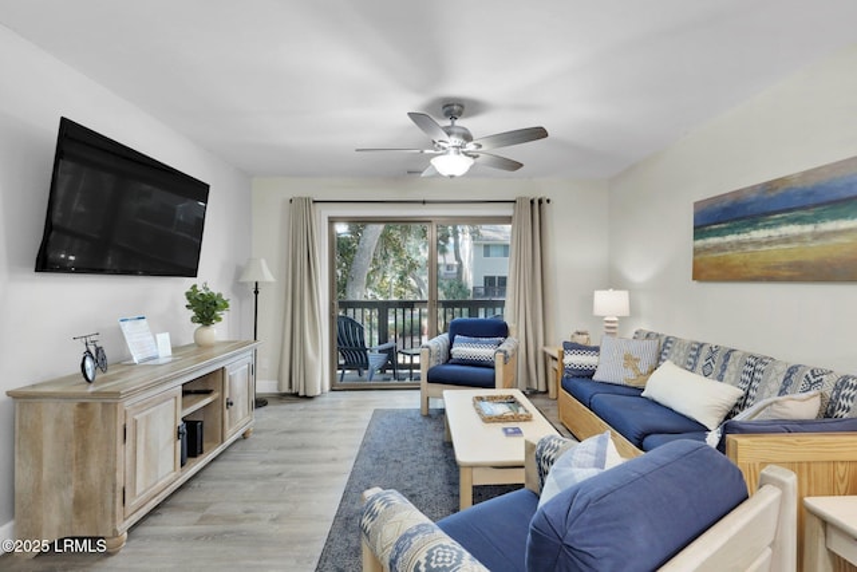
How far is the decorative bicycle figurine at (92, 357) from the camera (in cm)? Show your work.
Edges: (80, 335), (92, 383)
Real size ~ 24.4 cm
Size in the image = sqrt((92 - 80)**2 + (383 - 335)**2) = 49 px
Focal length ~ 400 px
Distance = focal length * real size / size in the image = 400 * 24.4 / 49 = 199.2 cm
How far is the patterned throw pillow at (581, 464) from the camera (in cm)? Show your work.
Edges: (537, 508), (625, 459)
Real size ~ 28.2 cm
Size in the image = sqrt((625 - 537)**2 + (508 - 459)**2) = 101 px
Distance = focal length * real size / size in the image = 400 * 28.2 / 101 = 111.7 cm
